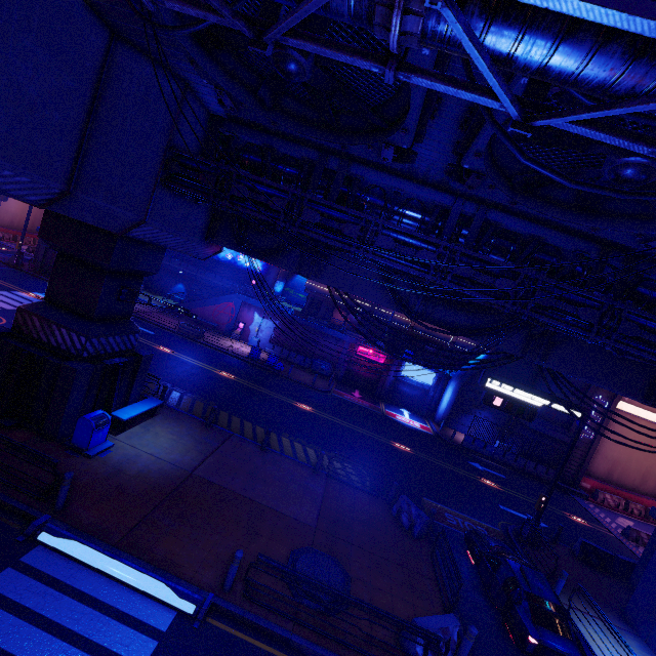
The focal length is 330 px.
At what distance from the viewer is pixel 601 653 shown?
11.0 meters

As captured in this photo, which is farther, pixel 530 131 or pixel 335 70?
pixel 335 70

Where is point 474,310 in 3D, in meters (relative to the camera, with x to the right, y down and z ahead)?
(5.70, -0.70, 12.80)

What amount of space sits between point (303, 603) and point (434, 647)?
12.0 feet

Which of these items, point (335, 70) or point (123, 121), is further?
point (123, 121)

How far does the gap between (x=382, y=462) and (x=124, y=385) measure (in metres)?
14.3

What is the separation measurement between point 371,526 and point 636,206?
1301cm

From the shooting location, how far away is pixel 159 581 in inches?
316

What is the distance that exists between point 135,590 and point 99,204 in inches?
419

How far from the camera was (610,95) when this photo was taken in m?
2.48

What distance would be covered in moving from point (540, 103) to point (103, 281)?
13.6 metres

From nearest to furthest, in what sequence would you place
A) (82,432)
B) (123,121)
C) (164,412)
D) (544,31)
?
(544,31) → (123,121) → (82,432) → (164,412)

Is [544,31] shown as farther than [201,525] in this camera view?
No

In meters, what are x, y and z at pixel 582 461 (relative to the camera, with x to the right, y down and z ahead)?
(21.66, 11.37, 27.89)

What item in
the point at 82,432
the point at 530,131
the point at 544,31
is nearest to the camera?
the point at 544,31

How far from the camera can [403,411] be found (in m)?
32.5

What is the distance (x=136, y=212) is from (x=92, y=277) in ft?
10.7

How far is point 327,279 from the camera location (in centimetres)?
1428

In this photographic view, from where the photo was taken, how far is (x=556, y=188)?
24.3ft

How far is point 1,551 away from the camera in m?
7.56

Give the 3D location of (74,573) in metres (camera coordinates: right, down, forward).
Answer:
(-5.94, 5.75, 7.68)

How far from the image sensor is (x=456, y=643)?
886 cm

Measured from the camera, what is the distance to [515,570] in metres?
11.1
